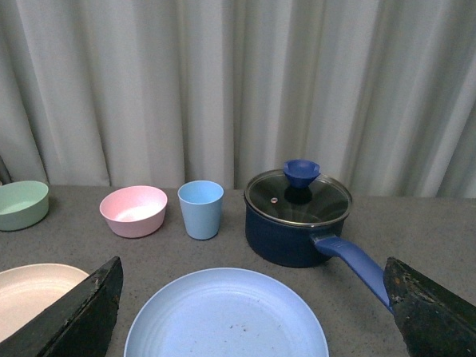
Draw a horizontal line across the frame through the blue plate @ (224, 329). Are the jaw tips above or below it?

above

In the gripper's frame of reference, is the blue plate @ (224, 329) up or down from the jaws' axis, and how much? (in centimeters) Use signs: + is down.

27.7

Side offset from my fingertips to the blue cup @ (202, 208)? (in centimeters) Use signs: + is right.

-3.9

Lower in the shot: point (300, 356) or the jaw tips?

point (300, 356)

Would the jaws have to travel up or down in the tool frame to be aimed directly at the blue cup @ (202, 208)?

down

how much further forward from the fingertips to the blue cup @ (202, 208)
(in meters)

0.359

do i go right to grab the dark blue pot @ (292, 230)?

yes

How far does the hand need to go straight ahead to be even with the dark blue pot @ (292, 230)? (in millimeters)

293

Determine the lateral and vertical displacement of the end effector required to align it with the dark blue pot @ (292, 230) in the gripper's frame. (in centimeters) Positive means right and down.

9.4, 20.4

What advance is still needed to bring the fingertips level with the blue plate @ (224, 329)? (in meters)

0.184

